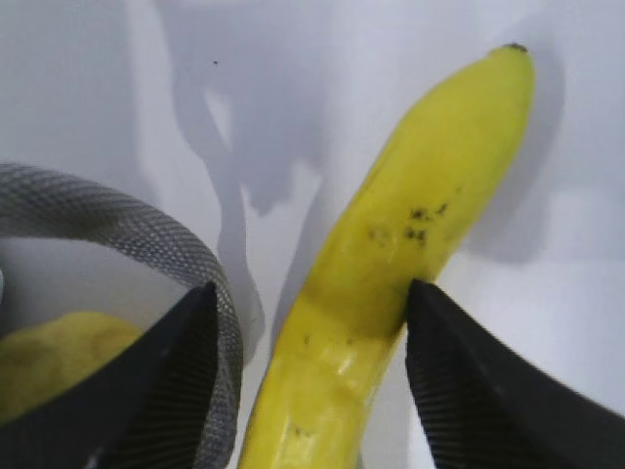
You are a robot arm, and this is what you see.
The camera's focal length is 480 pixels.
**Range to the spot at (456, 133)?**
5.0 in

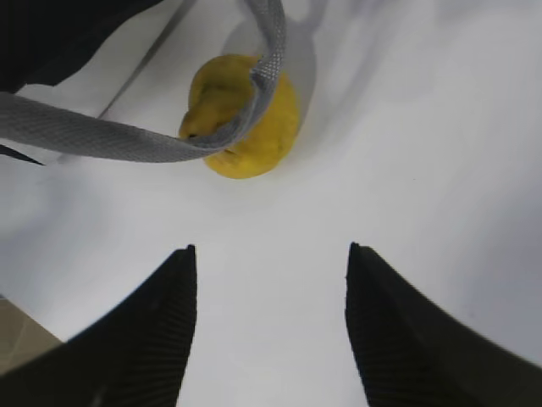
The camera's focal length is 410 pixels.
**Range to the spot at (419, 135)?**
10.6 in

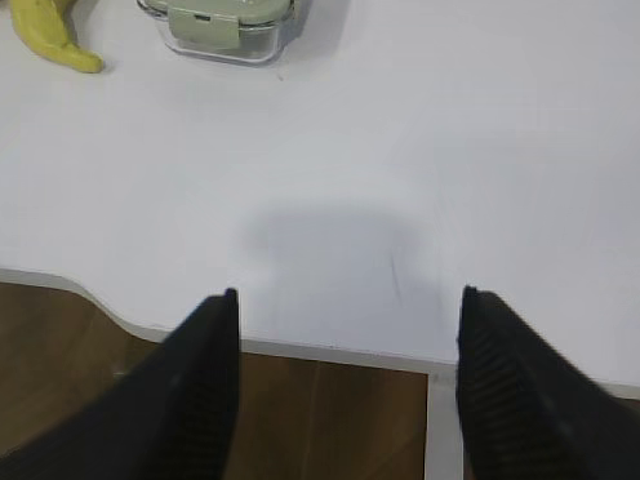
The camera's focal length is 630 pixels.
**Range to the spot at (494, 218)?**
15.7 in

